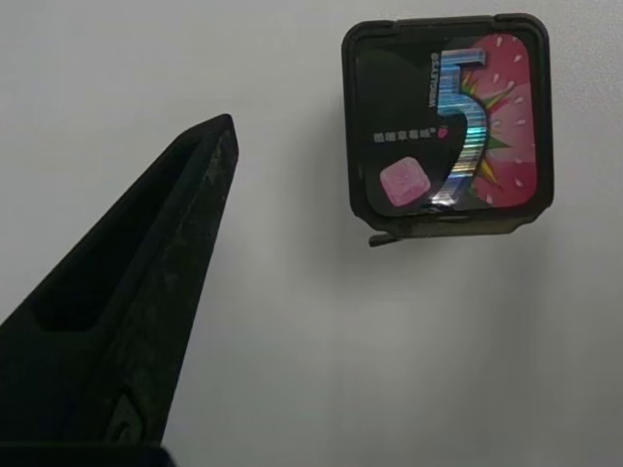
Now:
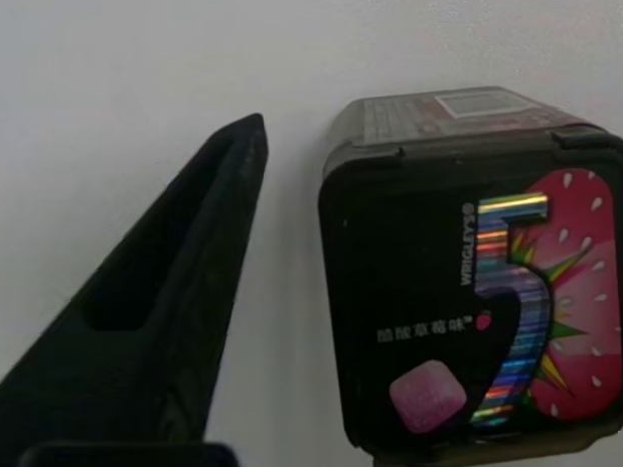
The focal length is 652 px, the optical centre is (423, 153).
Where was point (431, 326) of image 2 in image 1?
[408, 133]
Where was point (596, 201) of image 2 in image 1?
[517, 57]
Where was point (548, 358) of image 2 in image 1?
[485, 162]
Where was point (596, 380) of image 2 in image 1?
[518, 181]
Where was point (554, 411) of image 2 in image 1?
[489, 199]
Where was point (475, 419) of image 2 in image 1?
[436, 200]
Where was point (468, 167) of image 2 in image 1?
[435, 30]
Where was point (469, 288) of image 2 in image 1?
[434, 109]
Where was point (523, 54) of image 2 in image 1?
hidden
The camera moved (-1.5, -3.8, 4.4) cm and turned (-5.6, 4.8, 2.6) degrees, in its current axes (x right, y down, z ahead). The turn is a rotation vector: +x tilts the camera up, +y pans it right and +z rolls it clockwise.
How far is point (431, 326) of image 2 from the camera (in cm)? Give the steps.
In image 1: (408, 133)
Lens distortion: small
Corrected for the turn = (408, 133) rotated by (5.6, -4.8, -2.6) degrees = (350, 70)
Shift in y = 70 - 326 = -256 px
Pixels from centre = 70 - 153 = -83 px
Depth = (focal length × move down - pixels from centre × move ahead) / shift = (652 × (-3.8) - (-83) × 4.4) / (-256) = (-2477.6 - (-365.2)) / (-256) = -2112.4 / (-256) = 8.3 cm
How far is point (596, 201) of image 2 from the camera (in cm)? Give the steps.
In image 1: (517, 57)
Lens distortion: small
Corrected for the turn = (517, 57) rotated by (5.6, -4.8, -2.6) degrees = (457, -11)
Shift in y = -11 - 201 = -212 px
Pixels from centre = -11 - 153 = -164 px
Depth = (focal length × move down - pixels from centre × move ahead) / shift = (652 × (-3.8) - (-164) × 4.4) / (-212) = (-2477.6 - (-721.6)) / (-212) = -1756 / (-212) = 8.3 cm
